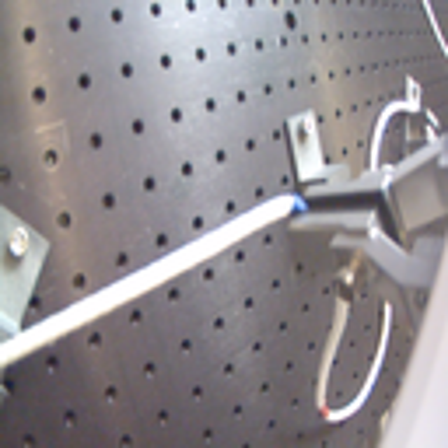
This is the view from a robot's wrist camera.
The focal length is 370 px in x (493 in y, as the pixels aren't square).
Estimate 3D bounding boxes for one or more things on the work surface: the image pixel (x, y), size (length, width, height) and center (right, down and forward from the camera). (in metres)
metal bracket: [302, 134], [0.041, 0.032, 0.029], [0.068, -0.041, 0.260] m

